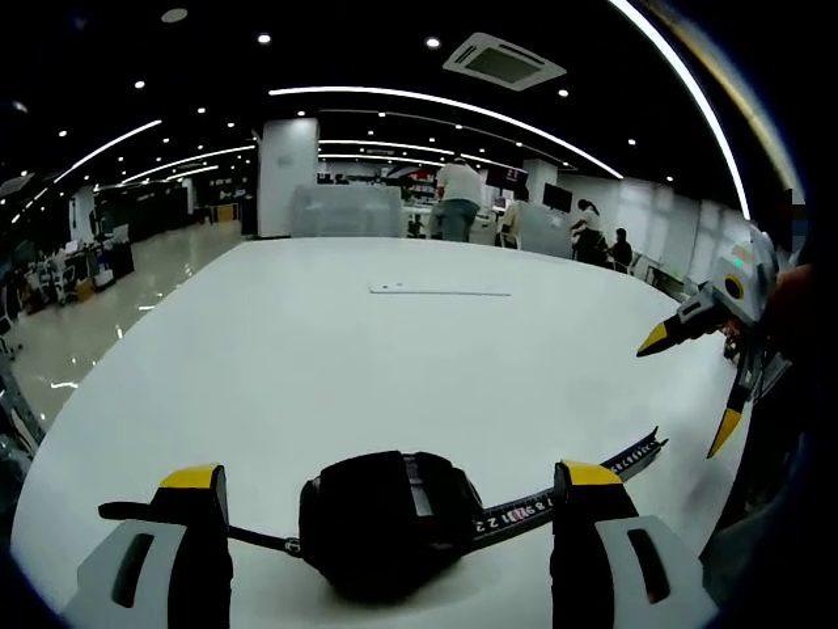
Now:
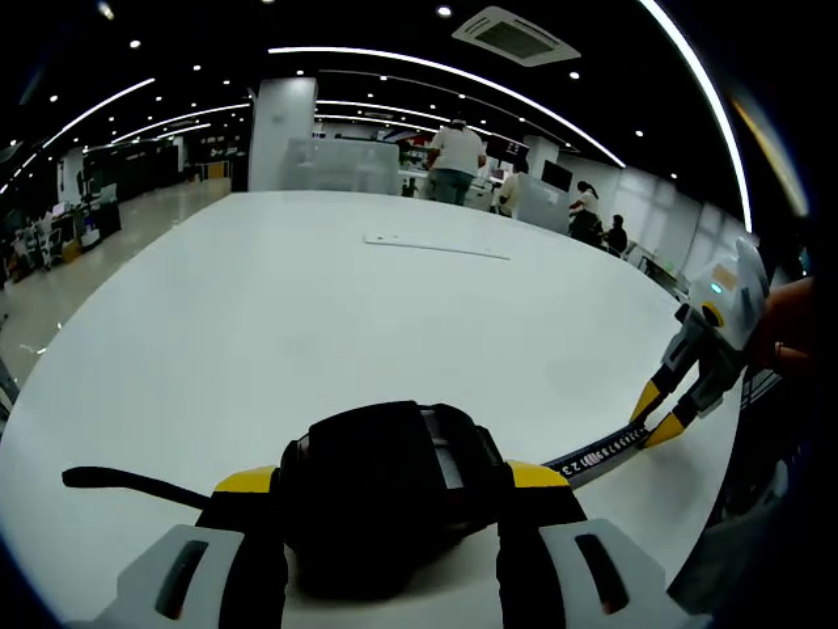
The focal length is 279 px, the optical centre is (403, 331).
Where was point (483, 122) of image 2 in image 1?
[482, 151]
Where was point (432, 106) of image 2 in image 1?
[431, 139]
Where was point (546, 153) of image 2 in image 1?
[545, 176]
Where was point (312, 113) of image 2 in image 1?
[316, 153]
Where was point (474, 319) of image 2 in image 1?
[476, 361]
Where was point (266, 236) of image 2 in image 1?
[279, 288]
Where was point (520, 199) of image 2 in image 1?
[523, 227]
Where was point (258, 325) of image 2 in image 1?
[277, 378]
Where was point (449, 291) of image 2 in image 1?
[453, 335]
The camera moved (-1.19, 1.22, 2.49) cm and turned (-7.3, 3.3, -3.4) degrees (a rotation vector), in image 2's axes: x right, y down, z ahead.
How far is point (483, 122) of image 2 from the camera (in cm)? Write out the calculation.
Match in image 1: (482, 151)
Lens distortion: too large to triangulate
Depth: about 515.2 cm
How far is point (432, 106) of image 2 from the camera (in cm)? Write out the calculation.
Match in image 1: (431, 139)
Lens distortion: too large to triangulate
Depth: about 488.5 cm
